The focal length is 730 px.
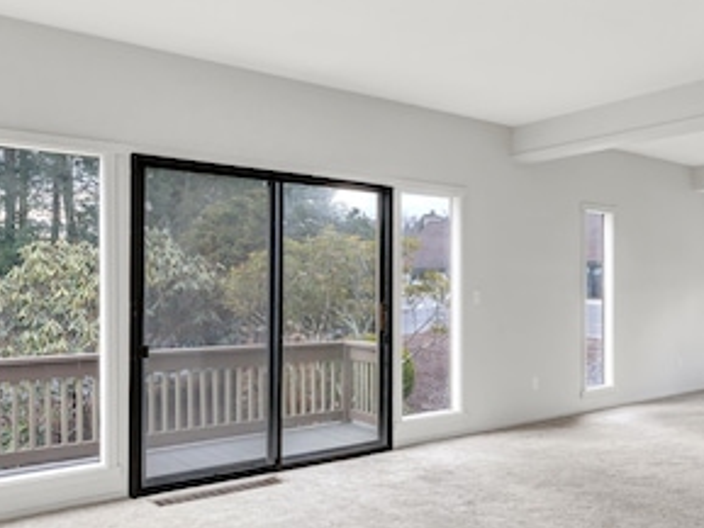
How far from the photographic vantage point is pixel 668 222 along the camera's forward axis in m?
7.94

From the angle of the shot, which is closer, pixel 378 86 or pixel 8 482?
pixel 8 482

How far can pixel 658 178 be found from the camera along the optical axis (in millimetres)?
7843

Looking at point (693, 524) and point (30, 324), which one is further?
point (30, 324)

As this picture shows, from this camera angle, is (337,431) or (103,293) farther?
(337,431)

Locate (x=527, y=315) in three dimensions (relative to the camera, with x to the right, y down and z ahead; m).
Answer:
(1.63, 0.47, 6.57)

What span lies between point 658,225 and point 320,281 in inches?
173

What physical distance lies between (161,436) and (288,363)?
0.96 metres

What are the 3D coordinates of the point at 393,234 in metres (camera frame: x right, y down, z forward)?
(0.35, -0.23, 5.77)

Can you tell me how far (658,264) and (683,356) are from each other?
1.20 meters

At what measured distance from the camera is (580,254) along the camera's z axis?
7.00m

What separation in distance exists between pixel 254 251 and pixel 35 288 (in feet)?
4.28

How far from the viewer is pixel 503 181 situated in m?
6.44

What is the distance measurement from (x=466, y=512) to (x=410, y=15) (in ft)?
9.01

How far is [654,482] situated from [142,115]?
3944 mm

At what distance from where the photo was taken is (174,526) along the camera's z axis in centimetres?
408

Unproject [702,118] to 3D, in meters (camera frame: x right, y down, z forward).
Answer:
(2.43, -1.02, 4.76)

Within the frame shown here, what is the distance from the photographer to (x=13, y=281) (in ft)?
14.8

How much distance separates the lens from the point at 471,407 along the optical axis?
618 cm

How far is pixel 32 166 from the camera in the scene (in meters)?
4.56

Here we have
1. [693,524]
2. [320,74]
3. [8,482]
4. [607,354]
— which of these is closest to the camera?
[693,524]

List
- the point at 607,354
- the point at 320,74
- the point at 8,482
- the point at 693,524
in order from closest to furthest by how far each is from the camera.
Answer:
the point at 693,524 → the point at 8,482 → the point at 320,74 → the point at 607,354

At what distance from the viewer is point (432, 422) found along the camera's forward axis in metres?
5.95
